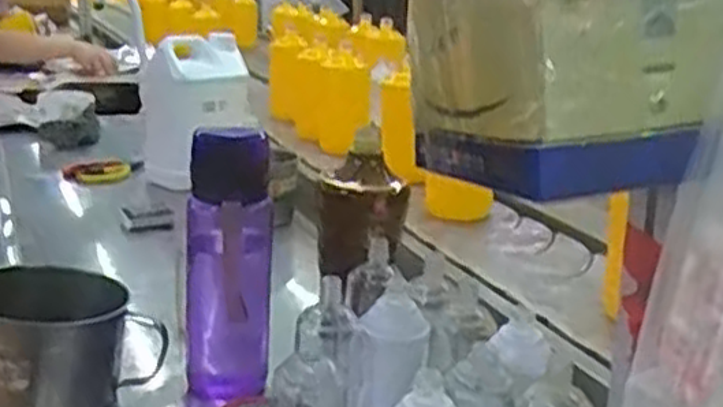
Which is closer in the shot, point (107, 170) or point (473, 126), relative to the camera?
point (473, 126)

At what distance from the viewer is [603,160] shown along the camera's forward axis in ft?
1.502

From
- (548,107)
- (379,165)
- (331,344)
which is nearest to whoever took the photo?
(548,107)

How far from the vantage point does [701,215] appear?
0.470 meters

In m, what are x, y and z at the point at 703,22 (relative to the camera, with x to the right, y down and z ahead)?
(0.170, -0.090, 0.462)

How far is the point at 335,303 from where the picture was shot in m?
0.721

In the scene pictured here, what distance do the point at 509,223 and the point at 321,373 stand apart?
21.28 inches

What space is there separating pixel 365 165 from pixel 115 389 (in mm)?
308

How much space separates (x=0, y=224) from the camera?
4.103 feet

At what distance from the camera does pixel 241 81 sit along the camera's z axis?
1.297 metres

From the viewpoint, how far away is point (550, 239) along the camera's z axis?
1.132 metres

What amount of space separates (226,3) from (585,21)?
1.918 m

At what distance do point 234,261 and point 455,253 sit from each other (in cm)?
39.3

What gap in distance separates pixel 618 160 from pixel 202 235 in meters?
0.392

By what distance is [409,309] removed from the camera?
0.733 meters

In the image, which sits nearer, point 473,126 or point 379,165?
point 473,126

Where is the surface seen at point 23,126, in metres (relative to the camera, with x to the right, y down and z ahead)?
(-0.605, -0.138, 1.601)

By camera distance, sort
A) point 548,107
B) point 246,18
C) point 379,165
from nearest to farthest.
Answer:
point 548,107
point 379,165
point 246,18

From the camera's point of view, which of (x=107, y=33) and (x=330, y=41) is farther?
(x=107, y=33)

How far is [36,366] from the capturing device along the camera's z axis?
0.696 meters

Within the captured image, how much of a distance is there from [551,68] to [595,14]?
32 millimetres

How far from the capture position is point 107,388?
0.738m

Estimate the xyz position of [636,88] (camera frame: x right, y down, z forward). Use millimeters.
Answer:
(133, -56, 449)
